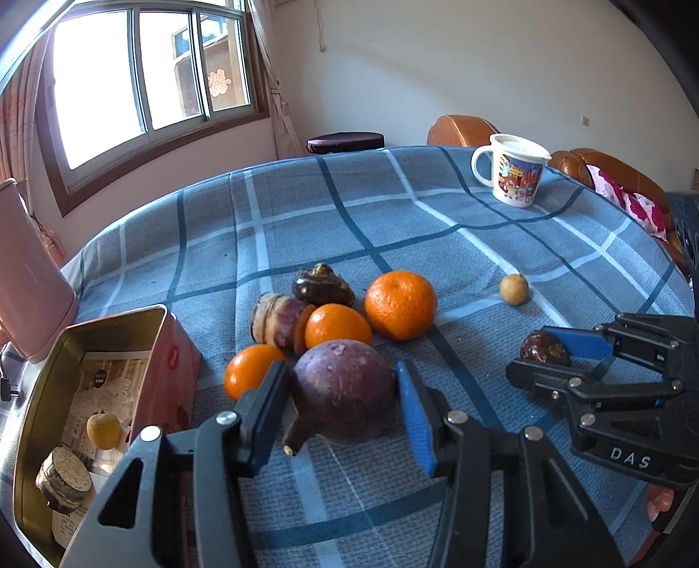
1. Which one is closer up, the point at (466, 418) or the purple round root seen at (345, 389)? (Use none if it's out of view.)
The point at (466, 418), by the look of it.
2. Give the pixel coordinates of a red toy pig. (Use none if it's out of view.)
none
